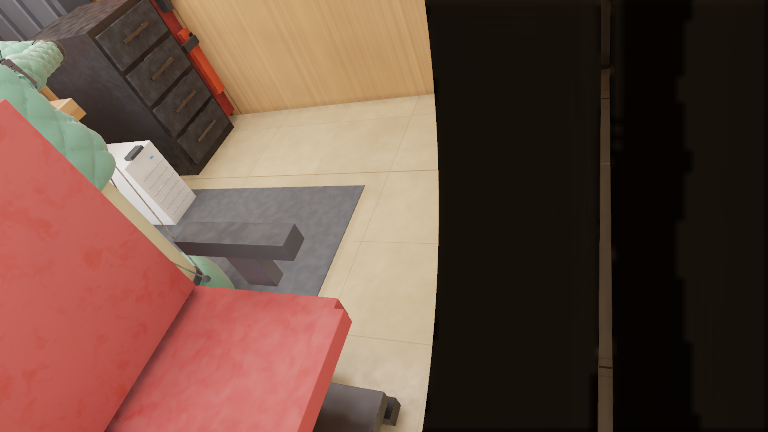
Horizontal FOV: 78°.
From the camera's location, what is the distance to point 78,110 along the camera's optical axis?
235.3cm

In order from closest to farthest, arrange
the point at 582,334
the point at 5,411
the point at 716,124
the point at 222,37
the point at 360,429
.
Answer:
the point at 716,124 → the point at 582,334 → the point at 5,411 → the point at 360,429 → the point at 222,37

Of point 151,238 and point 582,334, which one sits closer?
point 582,334

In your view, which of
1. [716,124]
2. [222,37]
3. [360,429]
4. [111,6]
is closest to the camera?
[716,124]

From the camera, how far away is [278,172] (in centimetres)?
267.9

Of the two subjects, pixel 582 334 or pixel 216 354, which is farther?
pixel 216 354

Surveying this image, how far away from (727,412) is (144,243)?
1.32 metres

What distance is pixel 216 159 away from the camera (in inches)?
118.02

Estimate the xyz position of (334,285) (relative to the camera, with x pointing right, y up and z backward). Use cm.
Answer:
(-20.7, -29.0, -197.9)

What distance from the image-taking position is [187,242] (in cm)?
121.6

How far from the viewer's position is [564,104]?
0.09 meters

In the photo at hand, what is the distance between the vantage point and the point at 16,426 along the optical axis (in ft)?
3.19

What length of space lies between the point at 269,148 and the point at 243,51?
61.0 centimetres

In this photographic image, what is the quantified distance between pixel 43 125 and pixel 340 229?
3.888 feet

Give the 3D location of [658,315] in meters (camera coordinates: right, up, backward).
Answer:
(0.177, -0.064, -0.305)

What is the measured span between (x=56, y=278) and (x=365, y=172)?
1565mm

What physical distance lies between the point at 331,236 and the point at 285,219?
32.2cm

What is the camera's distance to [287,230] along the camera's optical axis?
112.2 cm

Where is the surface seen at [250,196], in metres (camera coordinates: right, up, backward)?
(-0.730, 0.107, -2.592)

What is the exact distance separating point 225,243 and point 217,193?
1663 millimetres

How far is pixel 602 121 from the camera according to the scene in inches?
84.24

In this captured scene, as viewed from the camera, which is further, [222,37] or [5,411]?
[222,37]

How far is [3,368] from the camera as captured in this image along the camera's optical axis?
0.95 m
